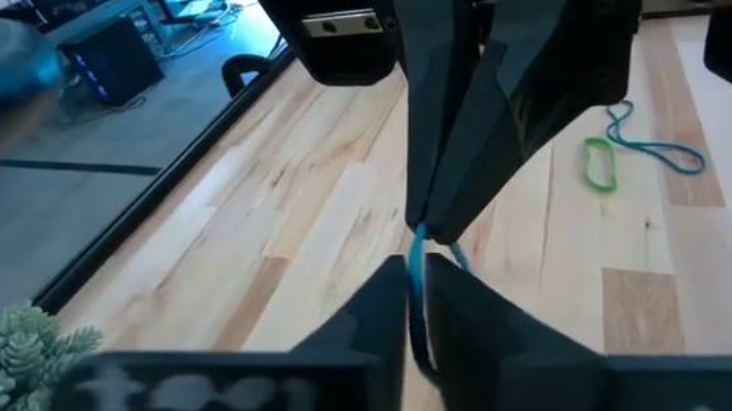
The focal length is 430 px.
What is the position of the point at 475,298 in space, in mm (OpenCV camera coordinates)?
(20, 17, 79)

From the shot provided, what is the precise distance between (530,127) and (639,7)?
0.04m

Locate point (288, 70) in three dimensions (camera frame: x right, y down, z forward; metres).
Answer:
(-0.137, -0.238, 0.751)

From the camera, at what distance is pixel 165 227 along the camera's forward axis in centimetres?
50.0

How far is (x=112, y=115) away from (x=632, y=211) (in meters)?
3.49

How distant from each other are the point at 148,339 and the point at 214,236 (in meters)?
0.12

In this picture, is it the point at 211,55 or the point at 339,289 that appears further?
the point at 211,55

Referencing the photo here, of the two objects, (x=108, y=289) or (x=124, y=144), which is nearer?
(x=108, y=289)

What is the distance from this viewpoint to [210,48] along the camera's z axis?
3681 mm

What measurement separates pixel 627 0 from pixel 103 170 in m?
2.89

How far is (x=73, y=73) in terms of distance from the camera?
10.314ft

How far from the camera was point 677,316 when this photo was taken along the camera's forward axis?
27.9cm

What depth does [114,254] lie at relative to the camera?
1.595 feet

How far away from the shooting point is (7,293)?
189.6 centimetres

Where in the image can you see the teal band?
(414, 250)

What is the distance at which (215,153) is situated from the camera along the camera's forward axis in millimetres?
599

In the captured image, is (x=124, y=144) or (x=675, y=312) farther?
(x=124, y=144)

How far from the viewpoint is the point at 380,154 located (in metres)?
0.50
